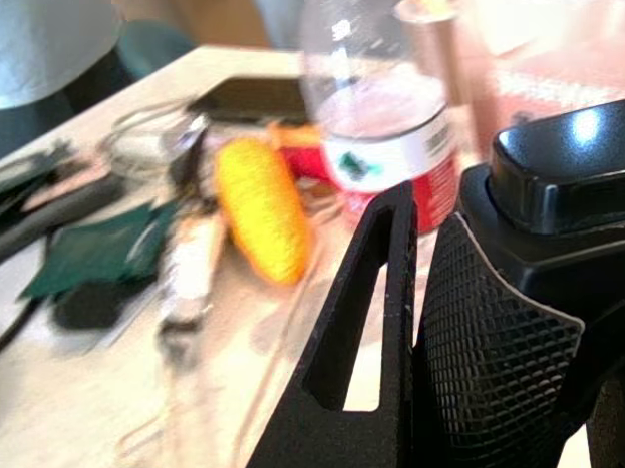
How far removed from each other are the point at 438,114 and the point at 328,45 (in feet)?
0.19

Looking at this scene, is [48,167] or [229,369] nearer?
[229,369]

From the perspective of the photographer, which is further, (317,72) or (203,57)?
(203,57)

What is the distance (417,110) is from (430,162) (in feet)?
0.09

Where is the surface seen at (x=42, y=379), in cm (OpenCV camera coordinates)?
(-15.4, 8.5, 41.2)

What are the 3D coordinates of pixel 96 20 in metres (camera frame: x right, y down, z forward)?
(-0.290, -0.295, 0.969)

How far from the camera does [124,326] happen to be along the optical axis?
430 millimetres

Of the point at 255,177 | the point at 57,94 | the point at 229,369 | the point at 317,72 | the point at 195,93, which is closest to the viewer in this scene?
the point at 317,72

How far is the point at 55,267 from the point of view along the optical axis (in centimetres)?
47.7

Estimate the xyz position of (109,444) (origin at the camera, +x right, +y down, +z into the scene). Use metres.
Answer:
(-0.101, 0.108, 0.353)

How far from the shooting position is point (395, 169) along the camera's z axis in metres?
0.30

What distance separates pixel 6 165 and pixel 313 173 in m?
0.32

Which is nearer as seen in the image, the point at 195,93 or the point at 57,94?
the point at 195,93

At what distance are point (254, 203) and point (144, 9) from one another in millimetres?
1944

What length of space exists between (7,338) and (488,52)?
1.136 feet

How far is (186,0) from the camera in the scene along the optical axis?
239.9 centimetres

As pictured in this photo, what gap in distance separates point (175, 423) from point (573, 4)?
277mm

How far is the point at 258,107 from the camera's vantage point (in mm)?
633

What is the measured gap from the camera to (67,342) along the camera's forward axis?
435 millimetres

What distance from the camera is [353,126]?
0.949 ft

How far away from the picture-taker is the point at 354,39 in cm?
27.4

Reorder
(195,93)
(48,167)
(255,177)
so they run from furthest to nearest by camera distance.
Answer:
(195,93)
(48,167)
(255,177)

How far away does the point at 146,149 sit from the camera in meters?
0.58
